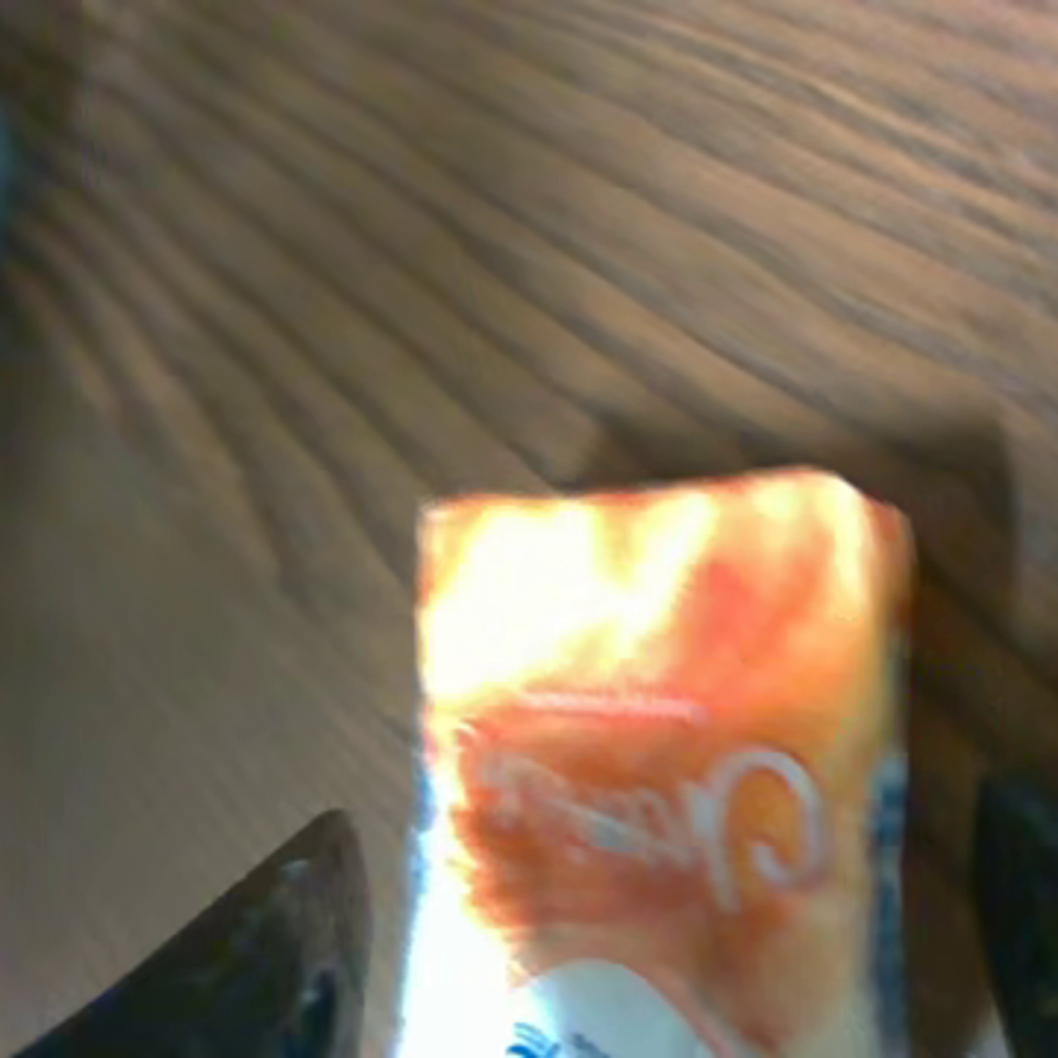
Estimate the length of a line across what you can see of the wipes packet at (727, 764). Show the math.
Physical size: about 5.0 cm
Endpoints: (428, 761), (904, 767)
Apparent size = sqrt((904 - 428)^2 + (767 - 761)^2) = 476 px
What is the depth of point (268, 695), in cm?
16.2
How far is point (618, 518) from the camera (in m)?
0.10
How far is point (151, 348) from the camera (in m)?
0.19
